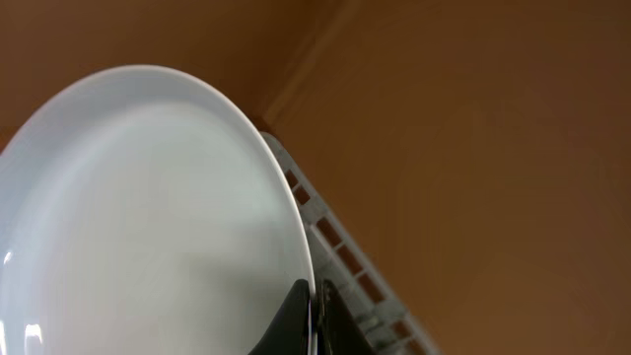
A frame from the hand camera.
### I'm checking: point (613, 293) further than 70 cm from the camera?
no

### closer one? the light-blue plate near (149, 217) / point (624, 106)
The nearer one is the light-blue plate near (149, 217).

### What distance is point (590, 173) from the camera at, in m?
I'd say 0.403 m.

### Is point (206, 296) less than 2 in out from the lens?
no

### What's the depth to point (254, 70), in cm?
55.6 cm, roughly.

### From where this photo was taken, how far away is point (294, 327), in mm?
Looks like 64 mm.

